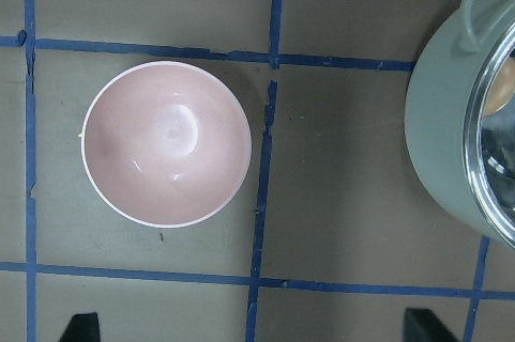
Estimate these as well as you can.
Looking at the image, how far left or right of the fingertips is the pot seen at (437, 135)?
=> 0.172 m to the right
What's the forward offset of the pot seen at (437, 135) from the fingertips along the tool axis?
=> 0.254 m
